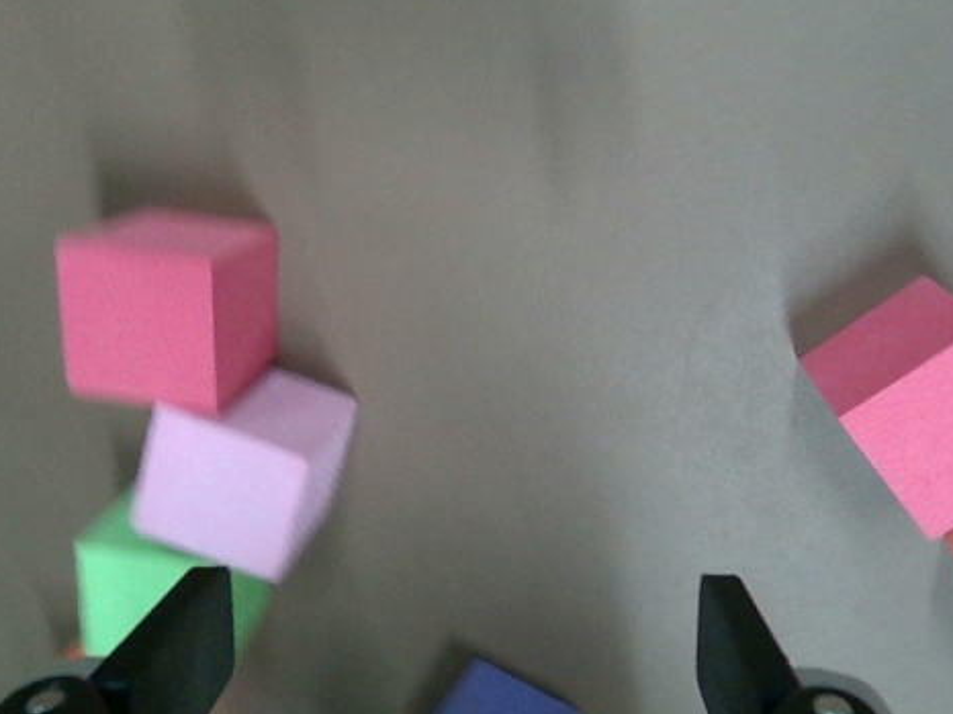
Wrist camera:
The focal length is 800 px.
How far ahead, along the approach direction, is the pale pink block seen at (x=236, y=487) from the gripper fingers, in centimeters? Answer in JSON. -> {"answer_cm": 14.1}
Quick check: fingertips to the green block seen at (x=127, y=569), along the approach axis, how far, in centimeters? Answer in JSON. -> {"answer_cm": 15.4}
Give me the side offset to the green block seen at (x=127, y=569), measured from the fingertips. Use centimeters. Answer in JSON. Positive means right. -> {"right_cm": -15.0}
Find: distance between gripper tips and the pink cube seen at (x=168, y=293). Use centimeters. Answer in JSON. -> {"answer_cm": 18.2}
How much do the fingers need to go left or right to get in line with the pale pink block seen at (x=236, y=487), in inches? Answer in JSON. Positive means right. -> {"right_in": -3.9}
